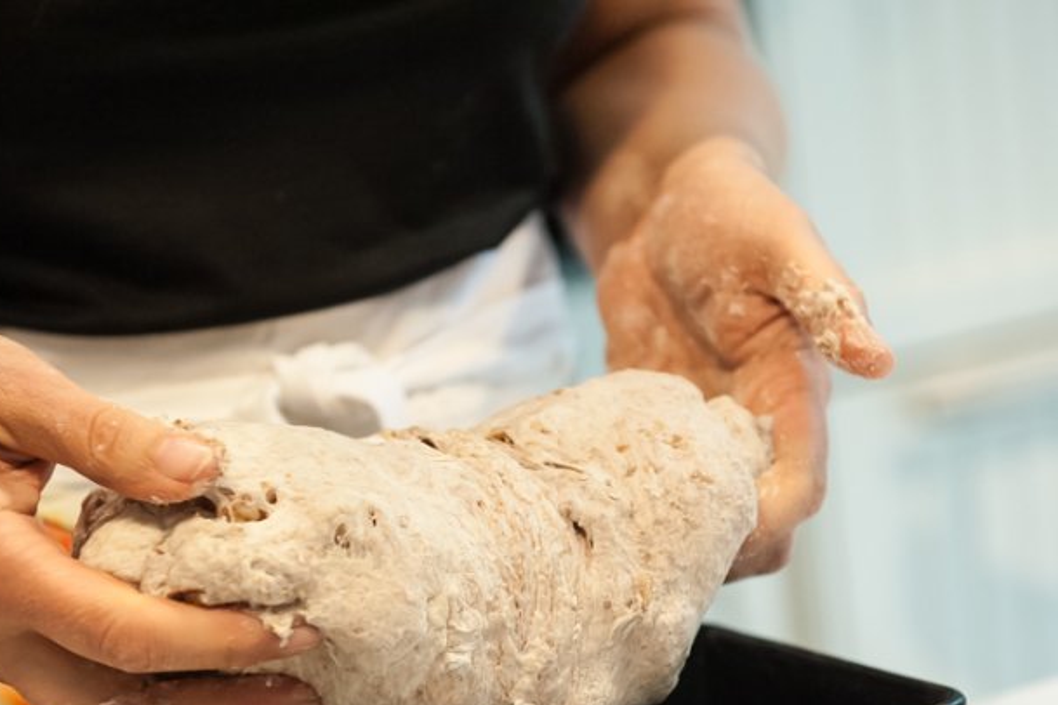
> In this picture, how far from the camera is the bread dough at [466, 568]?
74.0 centimeters
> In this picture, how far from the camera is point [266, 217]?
93.4 centimeters
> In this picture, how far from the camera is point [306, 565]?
70.0 centimeters
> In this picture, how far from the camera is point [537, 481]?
78.7 centimeters
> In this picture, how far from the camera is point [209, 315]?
92.9 centimeters
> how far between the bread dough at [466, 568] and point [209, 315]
22.3 centimeters
